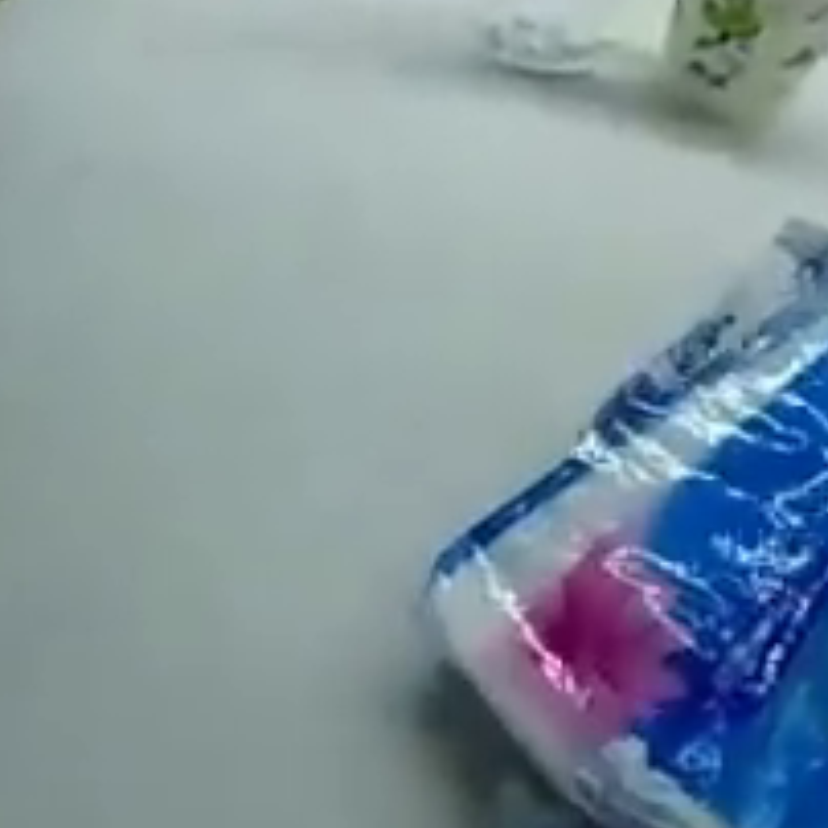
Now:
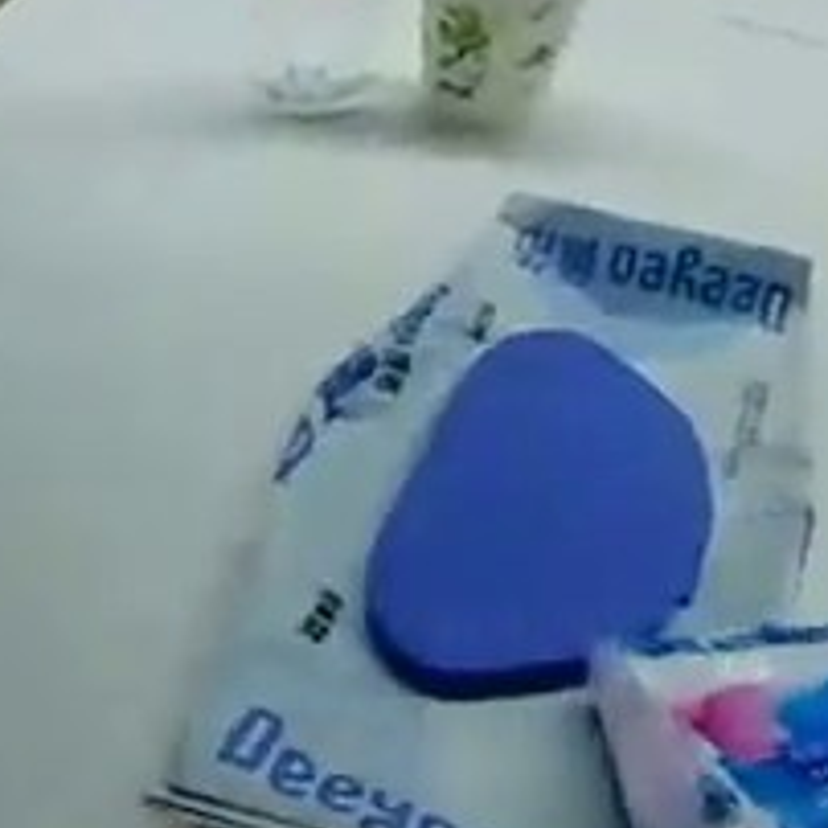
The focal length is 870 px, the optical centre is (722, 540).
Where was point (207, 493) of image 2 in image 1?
[451, 527]
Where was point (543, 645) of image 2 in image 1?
out of view
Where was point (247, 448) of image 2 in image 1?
[499, 476]
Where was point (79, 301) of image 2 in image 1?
[273, 252]
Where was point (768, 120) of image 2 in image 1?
out of view
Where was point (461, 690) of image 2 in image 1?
hidden
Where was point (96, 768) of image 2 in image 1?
out of view
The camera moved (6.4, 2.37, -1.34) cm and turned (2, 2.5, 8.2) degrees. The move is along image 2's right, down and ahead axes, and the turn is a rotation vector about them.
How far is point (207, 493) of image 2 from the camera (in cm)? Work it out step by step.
Match in image 1: (451, 527)
Lens distortion: too large to triangulate
Estimated depth ≈ 19.0 cm
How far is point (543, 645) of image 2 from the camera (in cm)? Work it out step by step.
Match in image 1: out of view, so can't triangulate
Estimated depth ≈ 18.5 cm
